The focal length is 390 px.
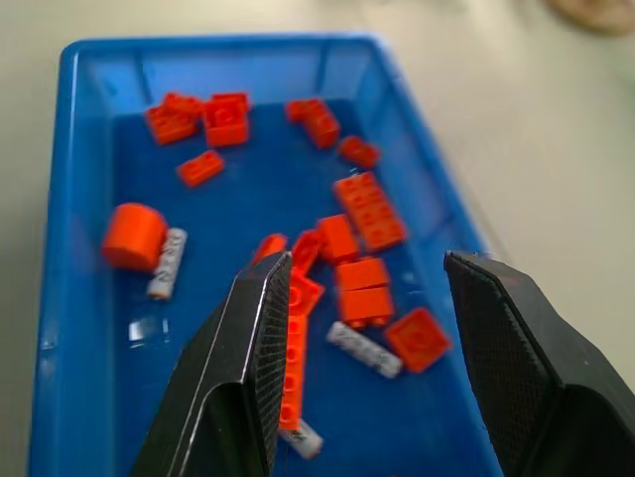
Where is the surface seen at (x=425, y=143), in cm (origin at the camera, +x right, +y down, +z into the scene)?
(7.5, -6.3, 26.1)

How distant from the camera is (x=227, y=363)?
2.43 inches

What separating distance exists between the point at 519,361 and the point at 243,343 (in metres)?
0.05

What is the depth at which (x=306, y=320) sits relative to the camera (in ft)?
0.80

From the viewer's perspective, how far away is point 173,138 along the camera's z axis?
0.991ft

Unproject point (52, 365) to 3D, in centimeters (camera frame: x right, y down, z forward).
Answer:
(-11.2, 5.5, 16.7)

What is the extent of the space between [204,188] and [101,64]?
11.1 cm

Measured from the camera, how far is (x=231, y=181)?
0.29 metres

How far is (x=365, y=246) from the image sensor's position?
281mm

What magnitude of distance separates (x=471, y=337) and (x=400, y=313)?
0.583ft

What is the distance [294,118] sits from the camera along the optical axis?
0.33m

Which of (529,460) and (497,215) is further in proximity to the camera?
(497,215)

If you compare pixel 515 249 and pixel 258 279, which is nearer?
pixel 258 279

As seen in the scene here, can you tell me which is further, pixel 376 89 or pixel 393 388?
pixel 376 89

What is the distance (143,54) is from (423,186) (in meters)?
0.22

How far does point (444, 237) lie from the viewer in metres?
0.25

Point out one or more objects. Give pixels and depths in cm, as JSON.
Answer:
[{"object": "battery", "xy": [364, 349], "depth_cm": 23.7}]

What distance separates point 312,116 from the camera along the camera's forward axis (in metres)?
0.32
